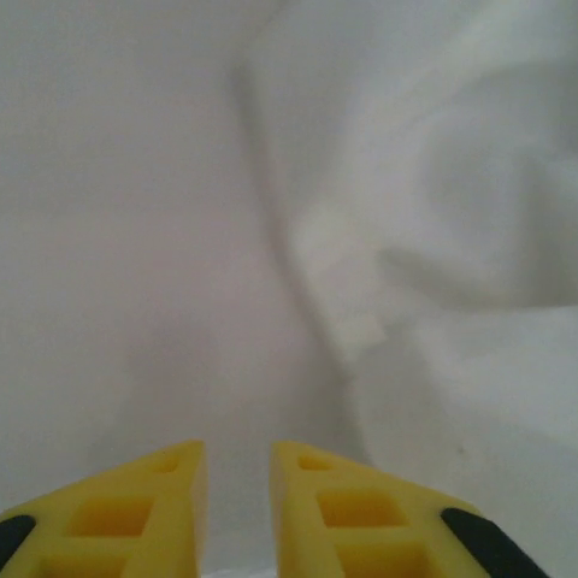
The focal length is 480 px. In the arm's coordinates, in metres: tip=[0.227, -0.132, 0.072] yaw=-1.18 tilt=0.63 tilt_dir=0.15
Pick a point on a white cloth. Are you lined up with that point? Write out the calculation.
White cloth: at (437, 133)
Where the gripper would land if lowered straight down: (206, 426)
Offset right in the image ≈ 0.087 m
Offset up in the image ≈ 0.105 m
Image right, in the arm's axes = (cos(yaw), sin(yaw)) = (cos(-1.18), sin(-1.18)) = (0.381, -0.925)
Image up, in the arm's axes = (-sin(yaw), cos(yaw)) = (0.925, 0.381)
Move = offset right × image right + offset up × image up = 0.087 × (0.381, -0.925) + 0.105 × (0.925, 0.381) = (0.130, -0.040) m
New position = tip + move = (0.227, -0.132) + (0.130, -0.040) = (0.357, -0.172) m
Length of the move = √(0.130² + (-0.040)²) = 0.136 m
Lined up (within 0.02 m)? 0.136 ≥ 0.02, so no
